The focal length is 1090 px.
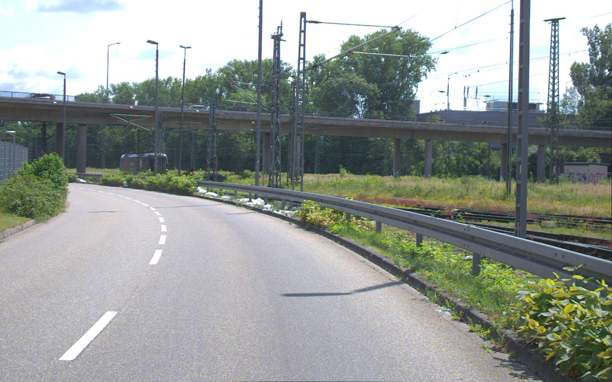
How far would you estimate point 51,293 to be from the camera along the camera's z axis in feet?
43.3

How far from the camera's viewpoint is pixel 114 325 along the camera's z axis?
10728 mm

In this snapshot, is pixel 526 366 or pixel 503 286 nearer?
pixel 526 366

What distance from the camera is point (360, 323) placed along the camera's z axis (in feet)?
35.5

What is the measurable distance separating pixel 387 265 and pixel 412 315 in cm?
574

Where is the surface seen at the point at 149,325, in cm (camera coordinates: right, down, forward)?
(-152, 135, 1071)

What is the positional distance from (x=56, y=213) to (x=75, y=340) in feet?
77.5

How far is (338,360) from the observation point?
8647 millimetres

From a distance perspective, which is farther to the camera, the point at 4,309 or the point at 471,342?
the point at 4,309

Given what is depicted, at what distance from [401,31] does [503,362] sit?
109 ft

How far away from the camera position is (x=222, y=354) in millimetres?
9017

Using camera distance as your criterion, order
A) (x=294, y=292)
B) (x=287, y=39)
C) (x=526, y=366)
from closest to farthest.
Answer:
(x=526, y=366) < (x=294, y=292) < (x=287, y=39)

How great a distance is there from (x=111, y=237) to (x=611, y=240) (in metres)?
12.0

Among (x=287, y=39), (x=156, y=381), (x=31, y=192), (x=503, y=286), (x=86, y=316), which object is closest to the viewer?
(x=156, y=381)

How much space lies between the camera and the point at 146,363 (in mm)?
8701

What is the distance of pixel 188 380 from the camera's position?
7.97 m

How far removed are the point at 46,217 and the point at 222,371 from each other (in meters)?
23.0

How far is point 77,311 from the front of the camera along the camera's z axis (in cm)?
1179

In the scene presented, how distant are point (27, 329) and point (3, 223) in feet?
52.0

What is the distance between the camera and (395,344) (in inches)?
375

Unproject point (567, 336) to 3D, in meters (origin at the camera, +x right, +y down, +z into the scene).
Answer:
(1.77, 1.00, 7.34)

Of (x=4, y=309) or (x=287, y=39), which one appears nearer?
(x=4, y=309)

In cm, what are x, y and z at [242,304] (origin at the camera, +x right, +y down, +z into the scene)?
(-70, 132, 1237)
